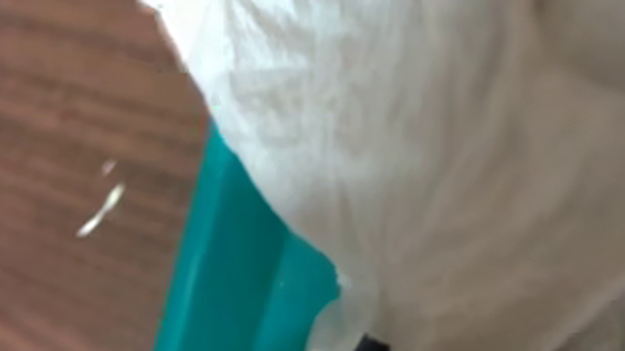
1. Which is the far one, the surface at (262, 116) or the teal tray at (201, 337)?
the teal tray at (201, 337)
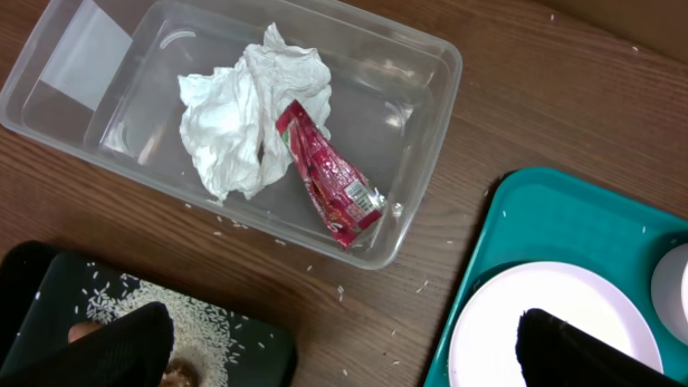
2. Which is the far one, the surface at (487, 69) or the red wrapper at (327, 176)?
the surface at (487, 69)
